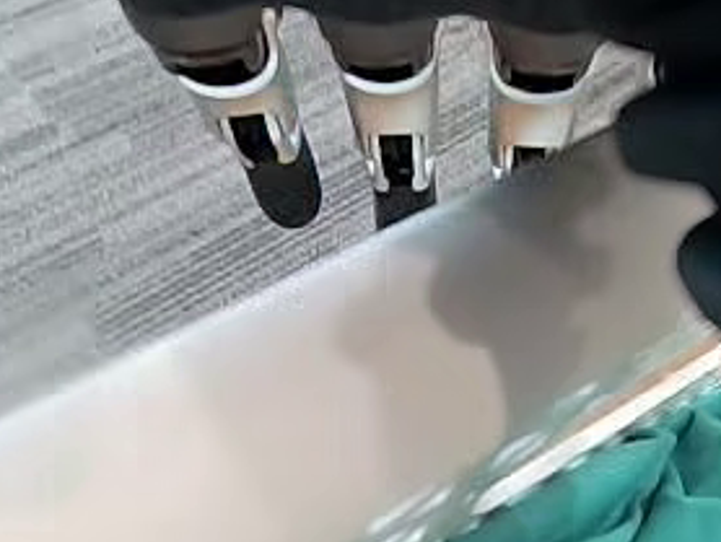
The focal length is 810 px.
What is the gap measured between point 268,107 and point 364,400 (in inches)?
3.31

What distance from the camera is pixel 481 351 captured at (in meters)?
0.089

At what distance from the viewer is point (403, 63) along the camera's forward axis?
0.151 m

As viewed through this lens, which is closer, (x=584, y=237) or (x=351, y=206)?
(x=584, y=237)

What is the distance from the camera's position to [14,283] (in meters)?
0.651

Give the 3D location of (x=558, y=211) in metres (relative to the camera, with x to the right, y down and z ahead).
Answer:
(0.023, -0.007, 0.094)

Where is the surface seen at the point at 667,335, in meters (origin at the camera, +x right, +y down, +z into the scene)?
(0.038, 0.008, 0.096)

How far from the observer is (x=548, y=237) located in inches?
3.65

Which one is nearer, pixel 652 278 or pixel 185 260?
pixel 652 278

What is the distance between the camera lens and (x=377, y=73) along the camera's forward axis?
15.3 cm

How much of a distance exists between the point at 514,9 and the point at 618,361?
1.64 inches

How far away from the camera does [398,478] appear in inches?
3.41

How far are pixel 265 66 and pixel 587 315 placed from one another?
80mm

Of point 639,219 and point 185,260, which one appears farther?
point 185,260

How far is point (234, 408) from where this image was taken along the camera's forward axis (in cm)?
8.3

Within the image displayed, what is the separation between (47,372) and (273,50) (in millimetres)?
529

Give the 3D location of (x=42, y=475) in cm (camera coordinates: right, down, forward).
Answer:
(-2.9, 1.9, 7.9)

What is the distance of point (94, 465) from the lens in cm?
7.9

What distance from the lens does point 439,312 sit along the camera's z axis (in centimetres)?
8.8
